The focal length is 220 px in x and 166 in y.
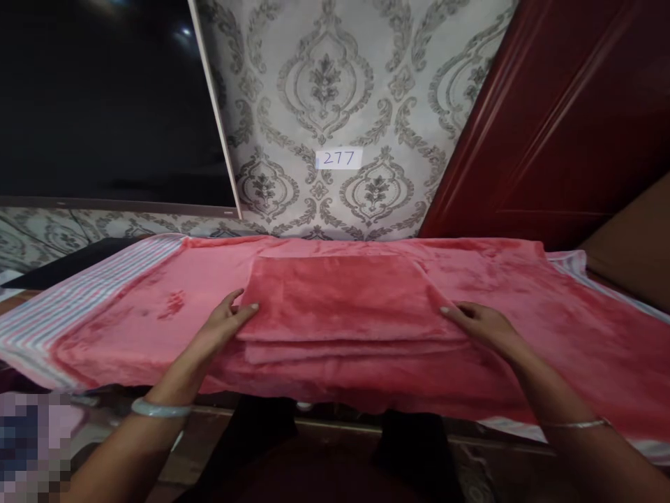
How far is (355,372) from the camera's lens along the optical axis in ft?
1.21

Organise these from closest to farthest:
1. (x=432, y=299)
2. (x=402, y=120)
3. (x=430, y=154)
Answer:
(x=432, y=299) → (x=402, y=120) → (x=430, y=154)

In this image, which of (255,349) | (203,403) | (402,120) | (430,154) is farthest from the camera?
(203,403)

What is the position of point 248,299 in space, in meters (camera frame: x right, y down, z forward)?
(-0.166, 0.119, 0.409)

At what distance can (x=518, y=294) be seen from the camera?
0.60 meters

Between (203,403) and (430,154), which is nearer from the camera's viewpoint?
(430,154)

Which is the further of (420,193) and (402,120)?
(420,193)

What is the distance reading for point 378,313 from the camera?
40.4cm

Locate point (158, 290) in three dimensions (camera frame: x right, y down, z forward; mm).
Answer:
(-425, 123, 493)

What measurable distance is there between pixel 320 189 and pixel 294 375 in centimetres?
62.2

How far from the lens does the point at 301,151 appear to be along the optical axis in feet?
2.03

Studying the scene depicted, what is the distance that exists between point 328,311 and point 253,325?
132mm

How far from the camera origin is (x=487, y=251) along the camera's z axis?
77.8 cm

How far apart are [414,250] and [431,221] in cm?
13.6

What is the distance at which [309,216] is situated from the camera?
2.510 feet

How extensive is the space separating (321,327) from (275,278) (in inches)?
6.76

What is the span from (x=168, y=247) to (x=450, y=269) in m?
0.88

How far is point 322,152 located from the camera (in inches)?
24.59

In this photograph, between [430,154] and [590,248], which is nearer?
[430,154]

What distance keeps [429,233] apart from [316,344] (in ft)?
2.06

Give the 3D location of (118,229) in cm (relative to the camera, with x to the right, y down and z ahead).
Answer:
(-86.1, -11.6, 79.7)

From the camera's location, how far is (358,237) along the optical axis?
836mm

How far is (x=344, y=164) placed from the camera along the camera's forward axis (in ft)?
2.12
